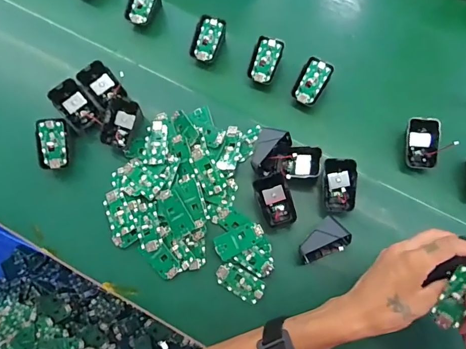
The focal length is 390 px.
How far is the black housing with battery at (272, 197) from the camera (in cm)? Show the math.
Opposite edges: (266, 176), (283, 226)
Physical size ≈ 7.0 cm
Size in pixels = √((283 − 266)² + (226 − 176)²) = 53 px
Depth = focal length × physical size ÷ size in pixels = 390 × 7.0 ÷ 53 = 51.5 cm
